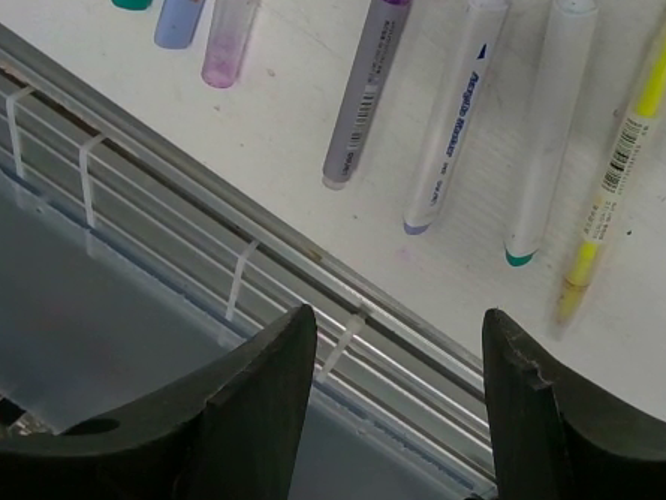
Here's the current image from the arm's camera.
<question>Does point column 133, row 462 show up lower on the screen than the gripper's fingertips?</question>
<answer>Yes.</answer>
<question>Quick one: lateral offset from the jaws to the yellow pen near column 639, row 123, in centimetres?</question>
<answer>6.7 centimetres right.</answer>
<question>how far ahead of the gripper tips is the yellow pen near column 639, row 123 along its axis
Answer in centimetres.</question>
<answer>Roughly 5.2 centimetres.</answer>
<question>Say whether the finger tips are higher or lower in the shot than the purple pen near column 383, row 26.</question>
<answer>Lower.</answer>
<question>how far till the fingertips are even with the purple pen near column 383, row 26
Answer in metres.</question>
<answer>Roughly 0.085 metres.</answer>
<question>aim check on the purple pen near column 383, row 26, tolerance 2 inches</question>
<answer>Yes.</answer>
